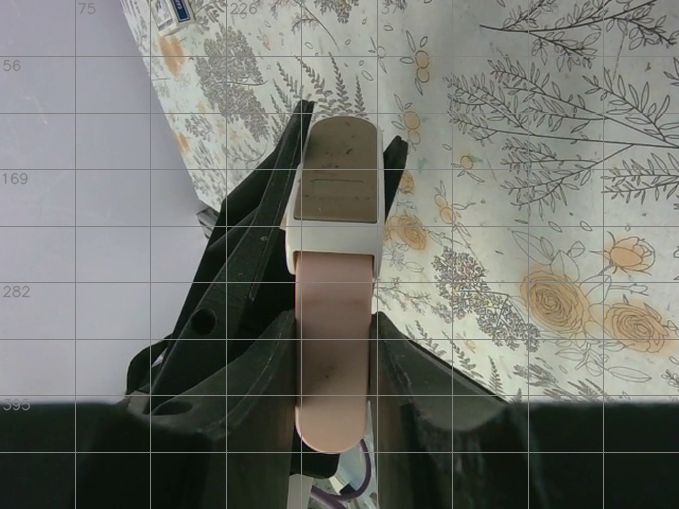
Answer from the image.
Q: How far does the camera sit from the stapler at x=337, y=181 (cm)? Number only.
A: 14.2
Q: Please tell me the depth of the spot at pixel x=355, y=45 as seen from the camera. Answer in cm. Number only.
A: 27.6
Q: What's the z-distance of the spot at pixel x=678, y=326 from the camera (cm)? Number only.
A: 19.6
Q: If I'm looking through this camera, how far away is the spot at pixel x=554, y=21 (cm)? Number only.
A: 17.8
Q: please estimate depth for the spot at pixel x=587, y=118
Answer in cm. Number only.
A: 18.6
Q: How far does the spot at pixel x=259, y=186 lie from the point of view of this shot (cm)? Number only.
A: 18.2
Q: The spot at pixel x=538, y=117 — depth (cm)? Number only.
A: 20.3
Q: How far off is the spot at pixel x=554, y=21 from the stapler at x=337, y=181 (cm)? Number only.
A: 11.4
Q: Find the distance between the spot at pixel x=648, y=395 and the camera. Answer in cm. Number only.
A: 22.6
